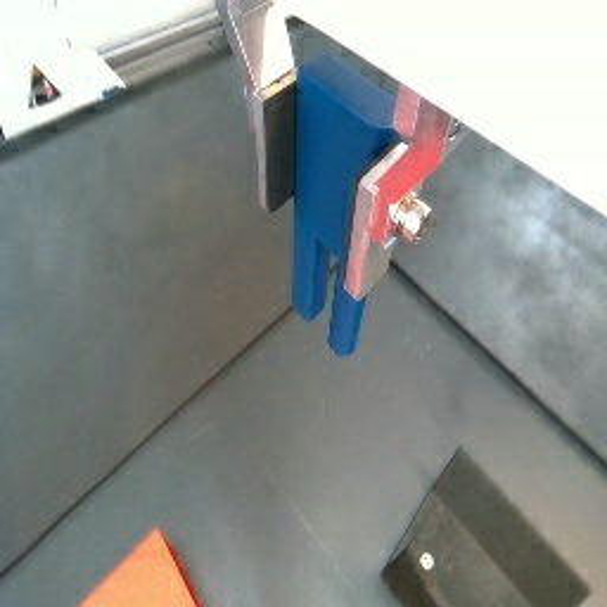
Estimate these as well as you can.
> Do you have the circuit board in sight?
No
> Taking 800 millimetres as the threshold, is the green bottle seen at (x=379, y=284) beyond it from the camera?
There isn't a green bottle in this view.
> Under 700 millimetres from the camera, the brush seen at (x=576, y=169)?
I can't see the brush here.
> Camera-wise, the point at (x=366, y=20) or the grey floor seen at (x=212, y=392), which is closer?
The point at (x=366, y=20)
